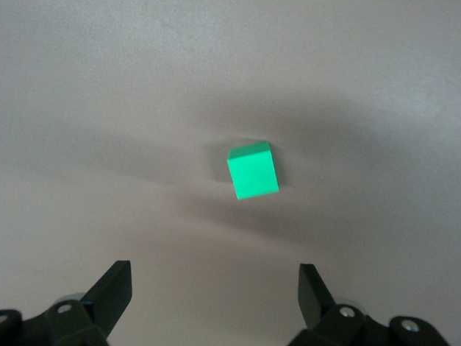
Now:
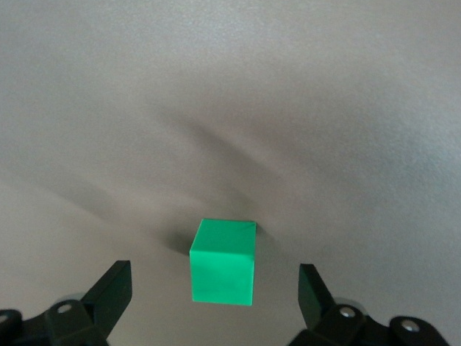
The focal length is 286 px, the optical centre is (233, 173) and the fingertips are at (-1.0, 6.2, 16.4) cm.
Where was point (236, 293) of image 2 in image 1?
[266, 183]
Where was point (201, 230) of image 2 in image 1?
[231, 151]
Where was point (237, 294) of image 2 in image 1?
[267, 183]
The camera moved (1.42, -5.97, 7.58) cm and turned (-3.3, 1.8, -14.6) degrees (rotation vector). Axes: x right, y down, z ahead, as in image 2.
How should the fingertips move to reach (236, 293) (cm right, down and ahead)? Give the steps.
Match in image 1: (266, 183)
Lens distortion: small
Corrected for the turn = (266, 183) rotated by (3.3, -1.8, 14.6) degrees = (256, 174)
Parallax in y = 174 - 293 = -119 px
Pixels from centre = 174 - 173 = 1 px
Depth = (focal length * move down - pixels from centre * move ahead) / parallax = (286 * (-5.97) - 1 * 7.58) / (-119) = (-1707.42 - 7.58) / (-119) = -1715 / (-119) = 14.4 cm
Right of the camera = (x - centre x) * depth / focal length = (236 - 233) * 14.4 / 286 = 0.2 cm
Down from the camera = (y - centre y) * depth / focal length = (293 - 173) * 14.4 / 286 = 6.0 cm
From the fingertips = (right, down, depth) - fingertips = (0.2, 6.0, 14.4) - (-1.0, 6.2, 16.4) = (1.2, -0.2, -2.0) cm
Between the fingers? yes
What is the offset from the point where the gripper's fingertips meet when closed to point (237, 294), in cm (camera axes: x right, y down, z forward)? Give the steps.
Match in image 1: (267, 183)
Lens distortion: small
Corrected for the turn = (267, 183) rotated by (3.3, -1.8, 14.6) degrees = (256, 174)
Parallax in y = 174 - 294 = -120 px
Pixels from centre = 174 - 173 = 1 px
Depth = (focal length * move down - pixels from centre * move ahead) / parallax = (286 * (-5.97) - 1 * 7.58) / (-120) = (-1707.42 - 7.58) / (-120) = -1715 / (-120) = 14.3 cm
Right of the camera = (x - centre x) * depth / focal length = (237 - 233) * 14.3 / 286 = 0.2 cm
Down from the camera = (y - centre y) * depth / focal length = (294 - 173) * 14.3 / 286 = 6.1 cm
From the fingertips = (right, down, depth) - fingertips = (0.2, 6.1, 14.3) - (-1.0, 6.2, 16.4) = (1.2, -0.1, -2.1) cm
Between the fingers? yes
